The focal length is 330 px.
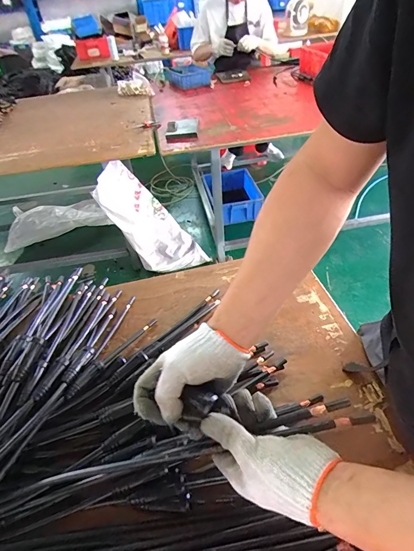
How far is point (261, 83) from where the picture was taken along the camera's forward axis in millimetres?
2031

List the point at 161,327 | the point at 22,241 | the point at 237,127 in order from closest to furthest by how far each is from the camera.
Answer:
the point at 161,327, the point at 237,127, the point at 22,241

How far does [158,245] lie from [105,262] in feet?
1.150

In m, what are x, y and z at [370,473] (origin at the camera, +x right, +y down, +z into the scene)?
(0.147, 0.178, 0.295)

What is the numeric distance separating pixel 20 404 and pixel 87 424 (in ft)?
0.367

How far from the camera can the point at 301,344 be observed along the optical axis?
0.635 metres

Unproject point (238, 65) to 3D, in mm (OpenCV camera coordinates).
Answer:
(201, -1353, 2114)

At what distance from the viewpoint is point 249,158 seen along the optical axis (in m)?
2.721

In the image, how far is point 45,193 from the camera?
95.62 inches

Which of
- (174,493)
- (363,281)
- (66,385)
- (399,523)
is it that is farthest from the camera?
(363,281)

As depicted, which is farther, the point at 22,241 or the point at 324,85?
the point at 22,241

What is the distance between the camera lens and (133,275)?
6.404 ft

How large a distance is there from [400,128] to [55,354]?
1.975ft

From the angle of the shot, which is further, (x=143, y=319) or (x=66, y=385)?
(x=143, y=319)

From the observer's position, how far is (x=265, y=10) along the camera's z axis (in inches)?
85.87

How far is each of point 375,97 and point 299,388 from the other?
46.0 centimetres

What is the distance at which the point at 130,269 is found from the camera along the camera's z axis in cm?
195.1

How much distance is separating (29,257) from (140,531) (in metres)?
2.014

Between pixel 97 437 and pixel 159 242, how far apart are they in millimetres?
1398

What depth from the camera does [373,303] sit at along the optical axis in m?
1.710

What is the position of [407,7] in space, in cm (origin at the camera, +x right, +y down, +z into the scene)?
(13.2, -17.6, 21.6)

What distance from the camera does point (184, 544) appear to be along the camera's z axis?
1.362 ft

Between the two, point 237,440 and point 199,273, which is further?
point 199,273
